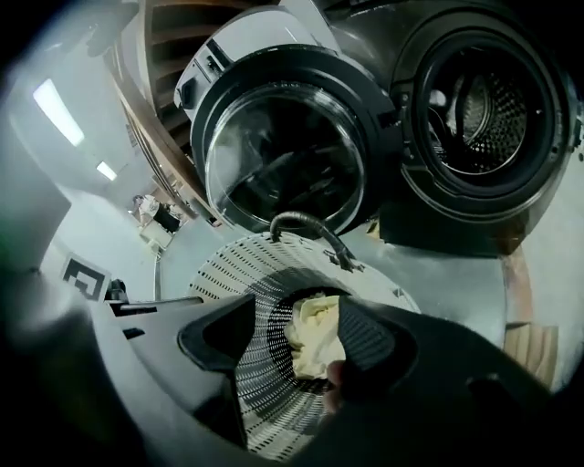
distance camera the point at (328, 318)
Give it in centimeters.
32.5 centimeters
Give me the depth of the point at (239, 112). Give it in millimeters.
157 millimeters
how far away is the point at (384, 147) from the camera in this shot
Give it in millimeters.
211 millimeters
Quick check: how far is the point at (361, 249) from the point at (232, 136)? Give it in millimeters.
584 millimeters
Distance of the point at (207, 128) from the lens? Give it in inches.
7.9 inches
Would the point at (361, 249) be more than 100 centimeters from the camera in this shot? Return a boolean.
false
